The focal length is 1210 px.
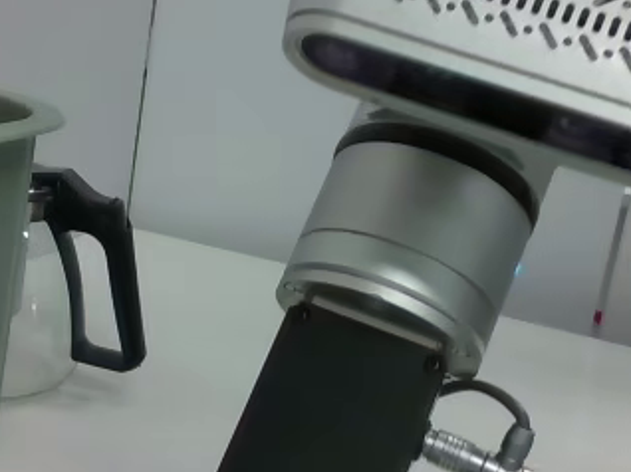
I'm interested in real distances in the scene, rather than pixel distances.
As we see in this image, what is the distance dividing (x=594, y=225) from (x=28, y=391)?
0.499 metres

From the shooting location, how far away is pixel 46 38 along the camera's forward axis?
2.753 ft

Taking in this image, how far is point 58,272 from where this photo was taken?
65.8 cm

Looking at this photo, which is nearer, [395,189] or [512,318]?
[395,189]

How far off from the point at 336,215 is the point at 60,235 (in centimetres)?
33.8

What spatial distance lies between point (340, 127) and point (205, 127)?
11.4 cm

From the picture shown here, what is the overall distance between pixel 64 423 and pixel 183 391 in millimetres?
88

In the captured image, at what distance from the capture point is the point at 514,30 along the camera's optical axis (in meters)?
0.257

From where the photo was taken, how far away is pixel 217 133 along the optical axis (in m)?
0.999

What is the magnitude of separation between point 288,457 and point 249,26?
2.368 ft

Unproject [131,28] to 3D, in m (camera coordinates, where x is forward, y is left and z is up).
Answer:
(0.961, 0.147, 0.167)

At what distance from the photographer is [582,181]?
3.118 ft

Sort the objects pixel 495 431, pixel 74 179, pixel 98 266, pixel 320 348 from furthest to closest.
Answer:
pixel 98 266, pixel 495 431, pixel 74 179, pixel 320 348

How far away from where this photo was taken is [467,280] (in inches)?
11.88

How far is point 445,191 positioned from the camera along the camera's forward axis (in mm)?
304

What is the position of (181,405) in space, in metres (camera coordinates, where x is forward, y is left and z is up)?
(0.656, 0.073, -0.093)

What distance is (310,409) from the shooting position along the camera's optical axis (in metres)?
0.293

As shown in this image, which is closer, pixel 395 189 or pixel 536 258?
pixel 395 189

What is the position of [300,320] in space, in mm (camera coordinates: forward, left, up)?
(302, 4, -21)

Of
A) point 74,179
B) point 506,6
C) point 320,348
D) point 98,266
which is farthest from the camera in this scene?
point 98,266

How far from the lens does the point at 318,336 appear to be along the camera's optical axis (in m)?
0.299

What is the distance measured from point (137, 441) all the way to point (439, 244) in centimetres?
33.9

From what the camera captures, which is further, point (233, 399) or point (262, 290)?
point (262, 290)
